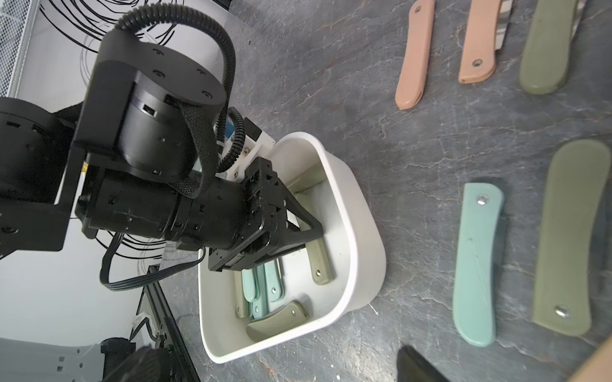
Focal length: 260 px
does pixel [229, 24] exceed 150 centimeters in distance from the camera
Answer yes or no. no
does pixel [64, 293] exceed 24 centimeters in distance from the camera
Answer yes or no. yes
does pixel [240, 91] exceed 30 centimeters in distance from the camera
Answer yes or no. yes
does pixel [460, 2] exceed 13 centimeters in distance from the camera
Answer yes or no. yes
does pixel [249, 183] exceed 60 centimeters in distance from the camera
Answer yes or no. no
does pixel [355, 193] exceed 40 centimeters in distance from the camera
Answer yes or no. no
